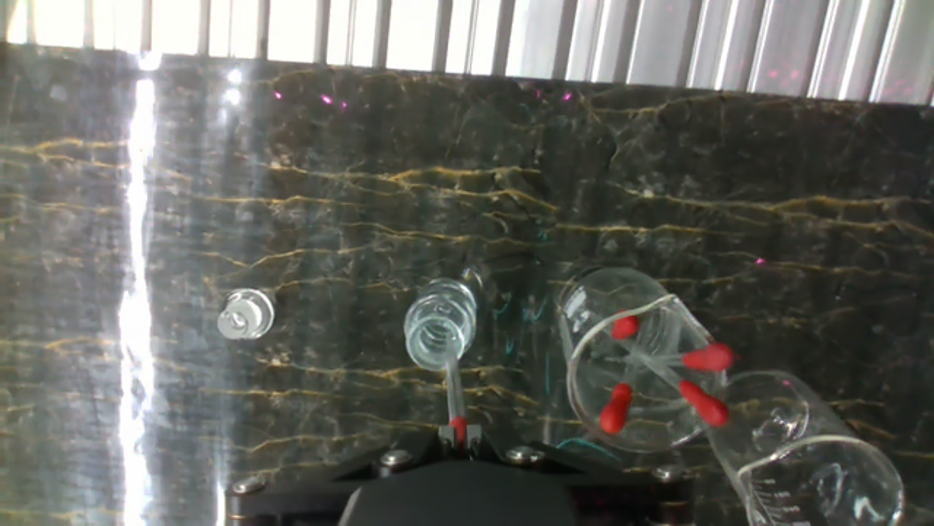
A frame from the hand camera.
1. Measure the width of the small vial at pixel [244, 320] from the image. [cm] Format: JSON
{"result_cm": 3.5}
